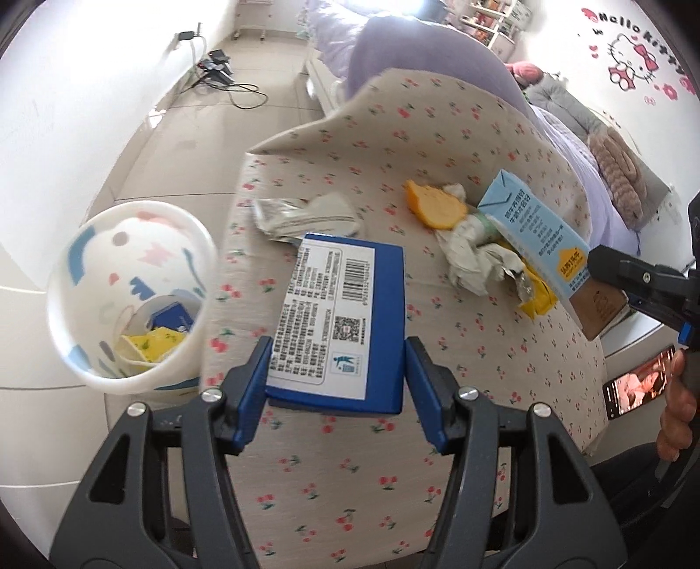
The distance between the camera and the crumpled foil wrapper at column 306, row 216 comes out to 222 millimeters.
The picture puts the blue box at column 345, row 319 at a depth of 118 millimeters.
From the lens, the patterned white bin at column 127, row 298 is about 287 millimeters away.
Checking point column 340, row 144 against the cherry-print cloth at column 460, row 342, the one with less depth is the cherry-print cloth at column 460, row 342.
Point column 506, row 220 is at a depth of 145 millimeters.
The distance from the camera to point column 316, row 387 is 101 millimeters.
